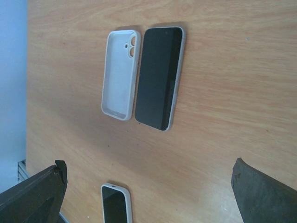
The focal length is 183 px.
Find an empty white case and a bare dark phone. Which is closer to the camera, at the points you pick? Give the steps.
Empty white case: pixel (121, 74), depth ≈ 32.4 cm
Bare dark phone: pixel (159, 76), depth ≈ 26.8 cm
Compare the depths: 26.8 < 32.4
Closer: bare dark phone
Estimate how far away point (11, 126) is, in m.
0.699
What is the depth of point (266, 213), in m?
0.069
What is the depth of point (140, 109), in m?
0.297
